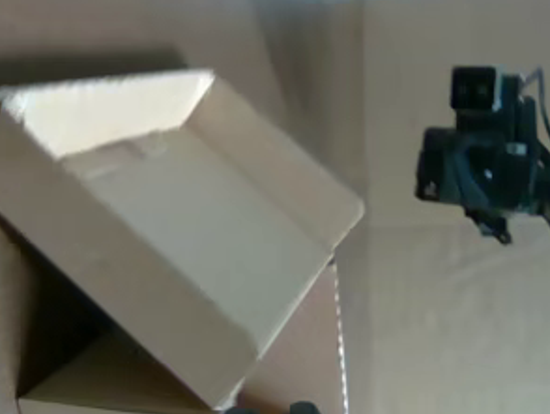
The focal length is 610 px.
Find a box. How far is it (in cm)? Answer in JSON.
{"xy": [174, 203], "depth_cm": 33.7}
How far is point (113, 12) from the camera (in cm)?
35.2
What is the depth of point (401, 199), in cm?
106.6
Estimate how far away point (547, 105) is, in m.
1.003
